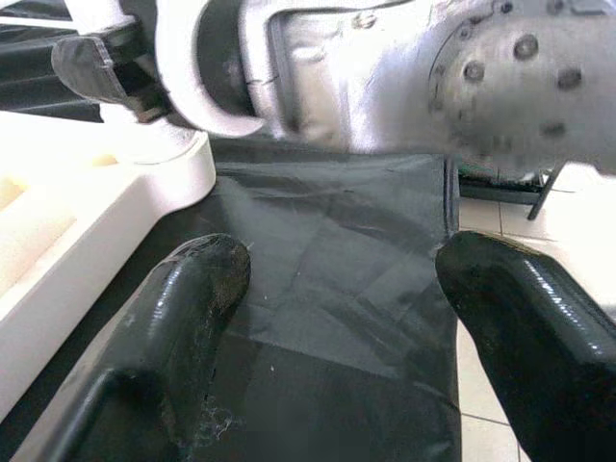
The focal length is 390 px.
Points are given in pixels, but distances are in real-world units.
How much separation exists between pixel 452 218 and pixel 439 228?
13 mm

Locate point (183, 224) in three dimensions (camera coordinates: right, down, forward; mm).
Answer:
(-86, -6, 261)

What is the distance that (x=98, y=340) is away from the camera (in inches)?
2.48

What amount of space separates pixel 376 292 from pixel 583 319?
0.147 m

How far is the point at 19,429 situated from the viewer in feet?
0.556

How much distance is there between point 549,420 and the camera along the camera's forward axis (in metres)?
0.063

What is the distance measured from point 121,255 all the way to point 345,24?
18.5 cm

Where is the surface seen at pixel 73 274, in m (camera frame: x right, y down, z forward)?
(-0.123, 0.021, 0.201)

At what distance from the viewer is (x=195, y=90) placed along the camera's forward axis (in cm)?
13.7

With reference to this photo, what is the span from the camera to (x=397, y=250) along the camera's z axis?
0.226m

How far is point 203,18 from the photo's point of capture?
0.126 metres

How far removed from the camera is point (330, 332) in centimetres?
19.0

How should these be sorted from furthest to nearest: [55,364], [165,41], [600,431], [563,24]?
[55,364]
[165,41]
[563,24]
[600,431]

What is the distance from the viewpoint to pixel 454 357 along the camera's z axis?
0.588 feet

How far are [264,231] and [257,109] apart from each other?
115 millimetres

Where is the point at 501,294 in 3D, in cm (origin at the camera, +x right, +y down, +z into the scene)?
(3.5, 1.1, 7.2)

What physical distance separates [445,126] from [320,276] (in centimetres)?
11.8

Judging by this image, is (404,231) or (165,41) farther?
(404,231)

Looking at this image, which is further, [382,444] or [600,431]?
[382,444]

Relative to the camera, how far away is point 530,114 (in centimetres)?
10.4

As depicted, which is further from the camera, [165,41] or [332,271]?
[332,271]

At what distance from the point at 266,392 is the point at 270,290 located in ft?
0.180

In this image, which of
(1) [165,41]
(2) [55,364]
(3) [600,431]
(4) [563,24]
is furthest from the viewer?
(2) [55,364]
